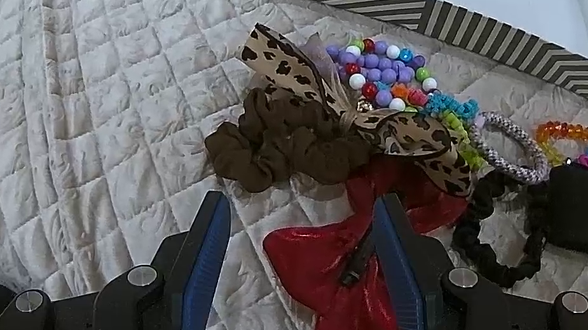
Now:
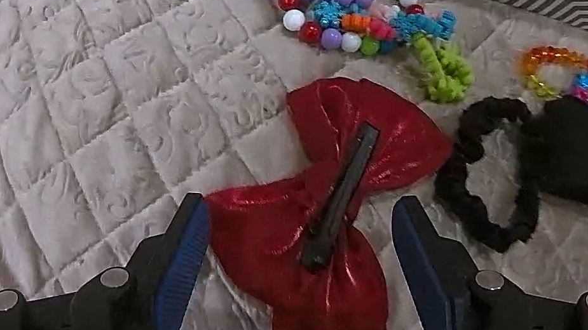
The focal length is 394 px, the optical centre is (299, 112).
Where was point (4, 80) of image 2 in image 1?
[115, 136]
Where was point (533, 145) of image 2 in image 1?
[538, 202]
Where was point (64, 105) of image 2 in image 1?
[166, 161]
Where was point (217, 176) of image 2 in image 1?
[282, 219]
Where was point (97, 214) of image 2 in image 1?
hidden
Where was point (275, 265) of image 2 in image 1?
[321, 280]
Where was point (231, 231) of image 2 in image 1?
[290, 255]
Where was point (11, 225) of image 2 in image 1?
[111, 244]
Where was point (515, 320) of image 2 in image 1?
on the gripper
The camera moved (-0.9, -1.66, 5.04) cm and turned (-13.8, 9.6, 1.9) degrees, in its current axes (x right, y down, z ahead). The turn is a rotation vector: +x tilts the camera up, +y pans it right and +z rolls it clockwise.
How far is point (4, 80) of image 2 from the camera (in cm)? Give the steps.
In image 1: (115, 136)
Lens distortion: too large to triangulate
Depth ≈ 14.4 cm
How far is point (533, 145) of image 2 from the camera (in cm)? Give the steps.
In image 1: (538, 202)
Lens distortion: too large to triangulate
Depth ≈ 16.1 cm
